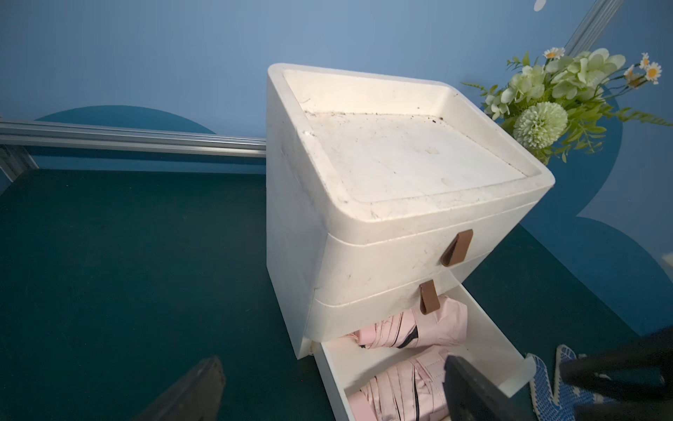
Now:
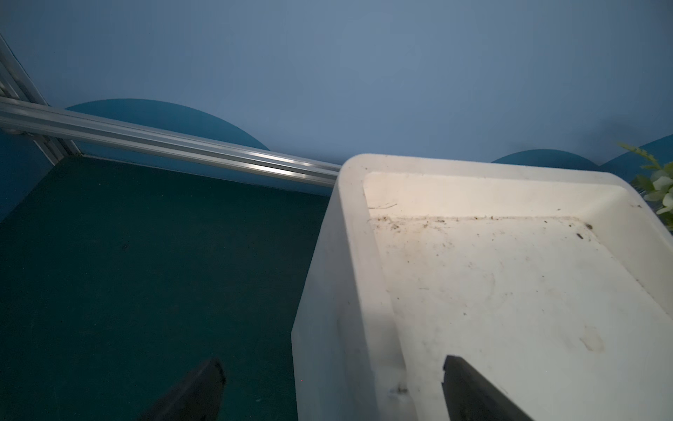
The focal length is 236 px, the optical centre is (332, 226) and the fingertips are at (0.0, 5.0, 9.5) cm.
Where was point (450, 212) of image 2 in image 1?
[347, 108]
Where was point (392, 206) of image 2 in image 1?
[307, 101]
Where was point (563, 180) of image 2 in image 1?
[410, 82]
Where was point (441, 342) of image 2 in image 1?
[342, 148]
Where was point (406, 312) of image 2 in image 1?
[321, 139]
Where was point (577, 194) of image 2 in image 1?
[423, 93]
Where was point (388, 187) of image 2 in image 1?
[300, 83]
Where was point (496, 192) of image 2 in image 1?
[370, 89]
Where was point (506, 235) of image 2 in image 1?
[385, 119]
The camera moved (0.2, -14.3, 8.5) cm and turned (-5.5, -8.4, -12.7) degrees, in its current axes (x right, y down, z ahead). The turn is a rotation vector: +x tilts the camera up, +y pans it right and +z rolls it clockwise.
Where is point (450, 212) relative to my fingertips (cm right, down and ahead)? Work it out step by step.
Same point in image 1: (347, 108)
Lens distortion: small, but non-square pixels can throw off triangulation
Estimated depth ~ 18.1 cm
Right of the camera = (x - centre x) * depth / focal length = (450 - 332) * 18.1 / 236 = 9.1 cm
Down from the camera = (y - centre y) * depth / focal length = (212 - 226) * 18.1 / 236 = -1.1 cm
From the fingertips = (right, down, depth) - fingertips = (9.1, -1.1, 18.1) - (0.0, 5.0, 9.5) = (9.1, -6.1, 8.6) cm
Between the fingers? no
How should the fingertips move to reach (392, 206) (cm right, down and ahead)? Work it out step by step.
Same point in image 1: (307, 101)
Lens distortion: small, but non-square pixels can throw off triangulation
Estimated depth ~ 16.5 cm
Right of the camera = (x - centre x) * depth / focal length = (392 - 332) * 16.5 / 236 = 4.2 cm
Down from the camera = (y - centre y) * depth / focal length = (206 - 226) * 16.5 / 236 = -1.4 cm
From the fingertips = (right, down, depth) - fingertips = (4.2, -1.4, 16.5) - (0.0, 5.0, 9.5) = (4.2, -6.4, 7.0) cm
Between the fingers? no
